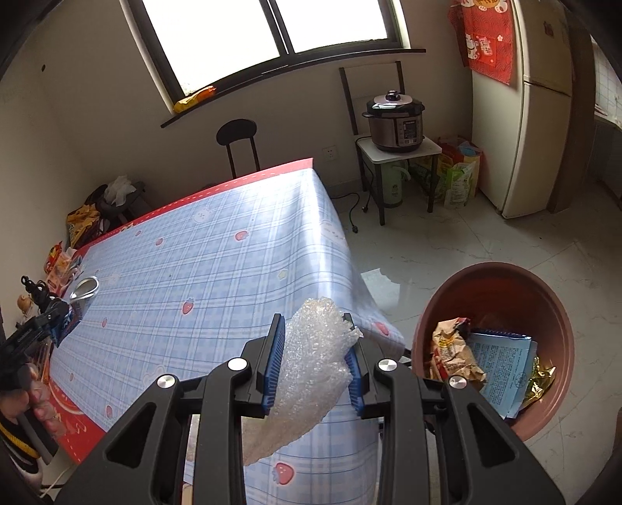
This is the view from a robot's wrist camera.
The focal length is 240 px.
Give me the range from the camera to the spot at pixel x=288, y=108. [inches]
Close to 44.8 inches.
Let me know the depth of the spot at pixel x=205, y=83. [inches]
40.9 inches, roughly.
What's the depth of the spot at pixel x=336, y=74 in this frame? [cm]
Close to 100.9 centimetres.
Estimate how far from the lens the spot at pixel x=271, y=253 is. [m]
Around 0.371 metres.
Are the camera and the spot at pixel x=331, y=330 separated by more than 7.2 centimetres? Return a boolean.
True
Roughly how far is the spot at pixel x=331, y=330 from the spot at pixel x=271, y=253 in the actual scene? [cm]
roughly 28.0 centimetres
